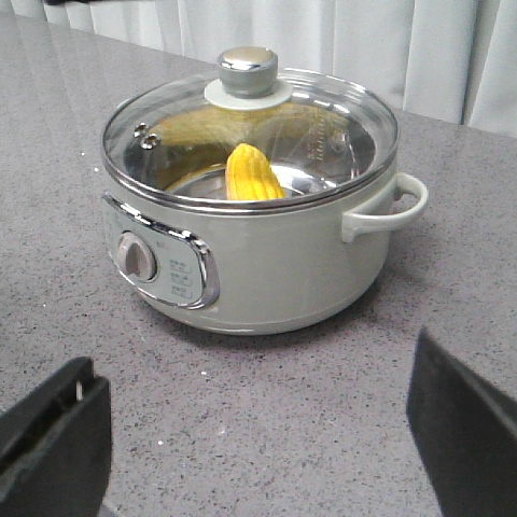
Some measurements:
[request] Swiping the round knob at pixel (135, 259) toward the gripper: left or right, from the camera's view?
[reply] right
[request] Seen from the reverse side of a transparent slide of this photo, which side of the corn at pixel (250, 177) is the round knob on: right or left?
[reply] right
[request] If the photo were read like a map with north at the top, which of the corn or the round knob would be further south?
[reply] the round knob
